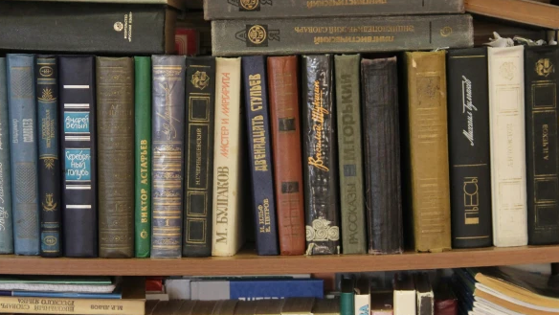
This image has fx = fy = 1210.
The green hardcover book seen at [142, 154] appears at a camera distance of 1.2 metres.
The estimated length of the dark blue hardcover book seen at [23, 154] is 0.2 metres.
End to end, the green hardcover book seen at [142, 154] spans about 0.2 metres.
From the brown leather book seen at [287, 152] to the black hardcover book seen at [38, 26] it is 0.3 metres.
